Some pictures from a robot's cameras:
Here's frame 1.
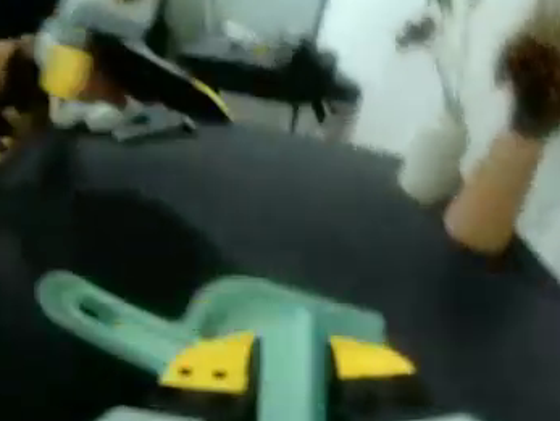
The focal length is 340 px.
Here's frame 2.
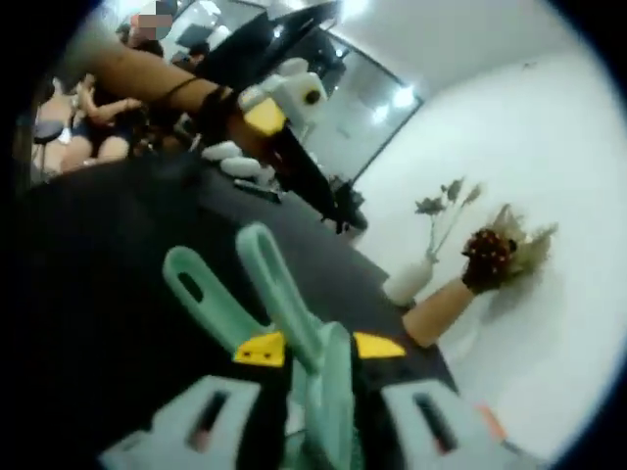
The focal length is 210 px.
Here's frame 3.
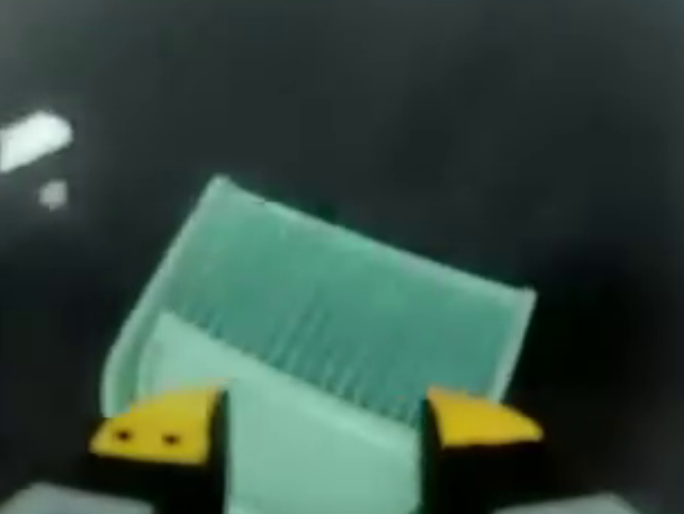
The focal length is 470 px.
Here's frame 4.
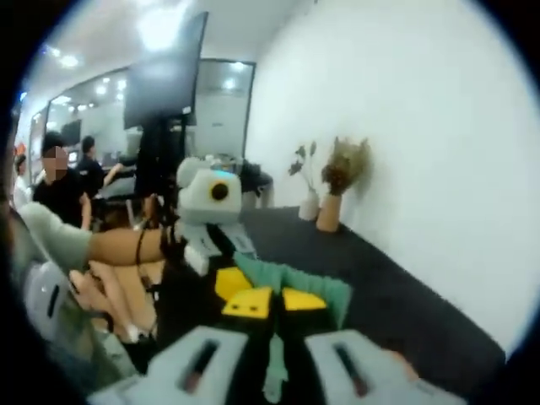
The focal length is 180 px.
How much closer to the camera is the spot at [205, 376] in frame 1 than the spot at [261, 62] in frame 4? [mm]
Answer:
1694 mm
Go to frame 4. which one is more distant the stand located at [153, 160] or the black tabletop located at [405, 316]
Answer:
the stand
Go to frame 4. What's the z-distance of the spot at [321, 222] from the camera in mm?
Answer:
658 mm
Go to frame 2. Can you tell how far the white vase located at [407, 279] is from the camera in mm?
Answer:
415 mm
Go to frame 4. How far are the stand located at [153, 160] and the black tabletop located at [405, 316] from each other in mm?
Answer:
956 mm
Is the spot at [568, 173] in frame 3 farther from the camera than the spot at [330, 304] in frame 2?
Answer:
no
